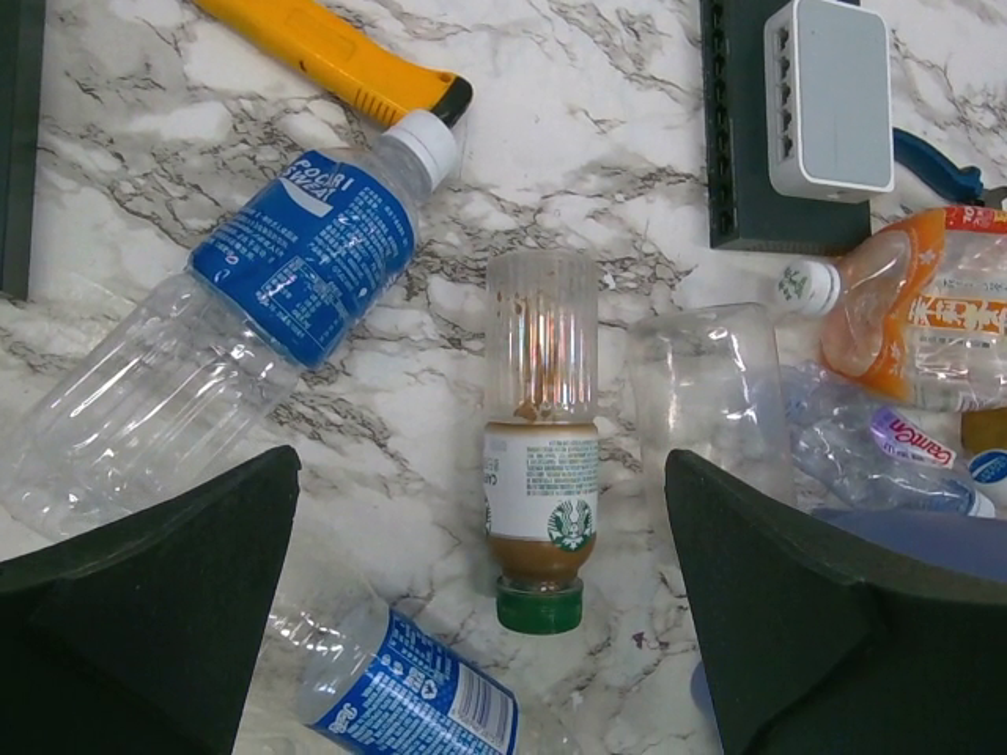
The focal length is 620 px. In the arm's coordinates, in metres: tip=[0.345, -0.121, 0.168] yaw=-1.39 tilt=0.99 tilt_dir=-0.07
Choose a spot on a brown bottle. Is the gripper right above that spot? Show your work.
Brown bottle: pixel (540, 449)
Where the gripper would land: (379, 445)
Error right in the picture ≈ 0.061 m
Error up in the picture ≈ -0.001 m
Picture right, in the arm's axes = (cos(yaw), sin(yaw)) = (cos(-1.39), sin(-1.39)) = (0.180, -0.984)
Picture up, in the arm's axes = (-sin(yaw), cos(yaw)) = (0.984, 0.180)
Move = error right × picture right + error up × picture up = 0.061 × (0.180, -0.984) + (-0.001) × (0.984, 0.180) = (0.010, -0.060) m
Target = tip + move = (0.345, -0.121) + (0.010, -0.060) = (0.355, -0.181) m
Distance to move = √(0.010² + (-0.060)²) = 0.061 m
Lined up (within 0.02 m)? 0.061 ≥ 0.02, so no
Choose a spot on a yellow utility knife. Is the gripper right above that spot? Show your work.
Yellow utility knife: pixel (302, 32)
Where the gripper would land: (379, 445)
Error right in the picture ≈ -0.040 m
Error up in the picture ≈ 0.180 m
Picture right, in the arm's axes = (cos(yaw), sin(yaw)) = (cos(-1.39), sin(-1.39)) = (0.180, -0.984)
Picture up, in the arm's axes = (-sin(yaw), cos(yaw)) = (0.984, 0.180)
Move = error right × picture right + error up × picture up = -0.040 × (0.180, -0.984) + 0.180 × (0.984, 0.180) = (0.170, 0.072) m
Target = tip + move = (0.345, -0.121) + (0.170, 0.072) = (0.515, -0.049) m
Distance to move = √(0.170² + 0.072²) = 0.185 m
Lined up (within 0.02 m)? 0.185 ≥ 0.02, so no
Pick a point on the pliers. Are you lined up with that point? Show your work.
Pliers: pixel (960, 184)
Where the gripper would land: (379, 445)
Error right in the picture ≈ 0.376 m
Error up in the picture ≈ 0.168 m
Picture right, in the arm's axes = (cos(yaw), sin(yaw)) = (cos(-1.39), sin(-1.39)) = (0.180, -0.984)
Picture up, in the arm's axes = (-sin(yaw), cos(yaw)) = (0.984, 0.180)
Move = error right × picture right + error up × picture up = 0.376 × (0.180, -0.984) + 0.168 × (0.984, 0.180) = (0.233, -0.340) m
Target = tip + move = (0.345, -0.121) + (0.233, -0.340) = (0.578, -0.461) m
Distance to move = √(0.233² + (-0.340)²) = 0.412 m
Lined up (within 0.02 m)? 0.412 ≥ 0.02, so no
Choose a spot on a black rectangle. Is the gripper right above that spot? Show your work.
Black rectangle: pixel (16, 220)
Where the gripper would land: (379, 445)
Error right in the picture ≈ -0.142 m
Error up in the picture ≈ 0.087 m
Picture right, in the arm's axes = (cos(yaw), sin(yaw)) = (cos(-1.39), sin(-1.39)) = (0.180, -0.984)
Picture up, in the arm's axes = (-sin(yaw), cos(yaw)) = (0.984, 0.180)
Move = error right × picture right + error up × picture up = -0.142 × (0.180, -0.984) + 0.087 × (0.984, 0.180) = (0.060, 0.155) m
Target = tip + move = (0.345, -0.121) + (0.060, 0.155) = (0.405, 0.034) m
Distance to move = √(0.060² + 0.155²) = 0.166 m
Lined up (within 0.02 m)? 0.166 ≥ 0.02, so no
